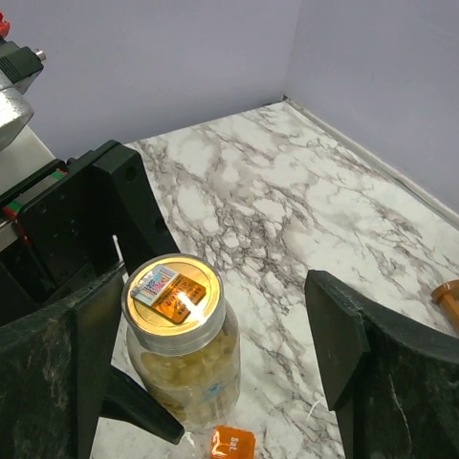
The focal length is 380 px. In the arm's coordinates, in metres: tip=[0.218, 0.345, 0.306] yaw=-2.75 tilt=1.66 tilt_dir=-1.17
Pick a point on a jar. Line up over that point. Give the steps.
Jar: at (184, 349)
Going straight down, the gripper lands at: (214, 277)
Error right in the image ≈ -0.009 m
Error up in the image ≈ -0.025 m
Image right, in the arm's axes = (cos(yaw), sin(yaw)) = (cos(-2.75), sin(-2.75)) = (-0.924, -0.382)
Image up, in the arm's axes = (-sin(yaw), cos(yaw)) = (0.382, -0.924)
Move = error right * image right + error up * image up = -0.009 * (-0.924, -0.382) + (-0.025) * (0.382, -0.924) = (-0.001, 0.027) m
Goal = tip + move = (0.218, 0.345) + (-0.001, 0.027) = (0.217, 0.372) m
Distance to move = sqrt((-0.001)^2 + 0.027^2) = 0.027 m
Lined up before the move (within 0.02 m)? 0.027 >= 0.02, so no
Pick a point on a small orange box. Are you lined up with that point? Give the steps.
Small orange box: at (232, 444)
Going straight down, the gripper lands at: (214, 277)
Error right in the image ≈ 0.037 m
Error up in the image ≈ 0.012 m, after correcting for the viewing angle (in raw pixels, the point is below the landing spot)
Image right, in the arm's axes = (cos(yaw), sin(yaw)) = (cos(-2.75), sin(-2.75)) = (-0.924, -0.382)
Image up, in the arm's axes = (-sin(yaw), cos(yaw)) = (0.382, -0.924)
Move = error right * image right + error up * image up = 0.037 * (-0.924, -0.382) + 0.012 * (0.382, -0.924) = (-0.030, -0.025) m
Goal = tip + move = (0.218, 0.345) + (-0.030, -0.025) = (0.188, 0.320) m
Distance to move = sqrt((-0.030)^2 + (-0.025)^2) = 0.039 m
Lined up (within 0.02 m)? 0.039 >= 0.02, so no
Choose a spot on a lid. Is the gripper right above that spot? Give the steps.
Lid: at (160, 335)
Going straight down, the gripper lands at: (214, 277)
Error right in the image ≈ -0.018 m
Error up in the image ≈ -0.025 m
Image right, in the arm's axes = (cos(yaw), sin(yaw)) = (cos(-2.75), sin(-2.75)) = (-0.924, -0.382)
Image up, in the arm's axes = (-sin(yaw), cos(yaw)) = (0.382, -0.924)
Move = error right * image right + error up * image up = -0.018 * (-0.924, -0.382) + (-0.025) * (0.382, -0.924) = (0.007, 0.030) m
Goal = tip + move = (0.218, 0.345) + (0.007, 0.030) = (0.225, 0.375) m
Distance to move = sqrt(0.007^2 + 0.030^2) = 0.031 m
Lined up (within 0.02 m)? 0.031 >= 0.02, so no
